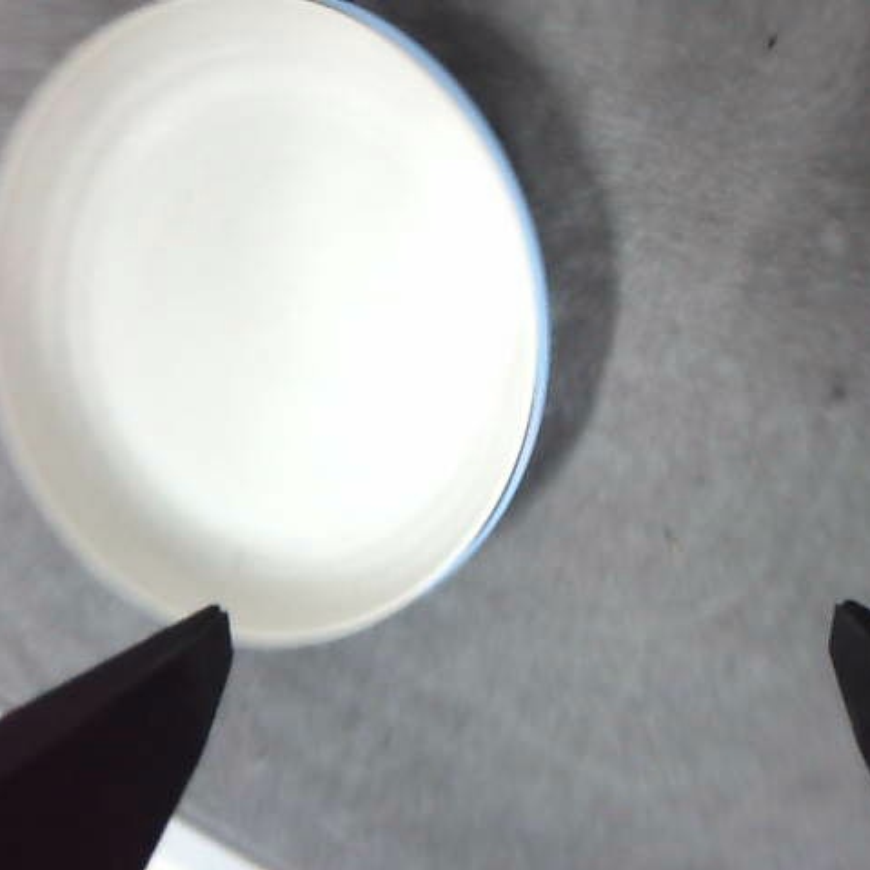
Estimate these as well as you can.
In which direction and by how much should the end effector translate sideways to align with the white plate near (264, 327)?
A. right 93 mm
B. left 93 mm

B

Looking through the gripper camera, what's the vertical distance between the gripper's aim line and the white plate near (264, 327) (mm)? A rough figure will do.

Up 3 mm

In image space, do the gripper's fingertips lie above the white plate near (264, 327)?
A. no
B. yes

A

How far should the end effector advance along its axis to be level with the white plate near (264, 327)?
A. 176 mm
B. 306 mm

A

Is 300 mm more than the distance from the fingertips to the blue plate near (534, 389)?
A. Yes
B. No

A

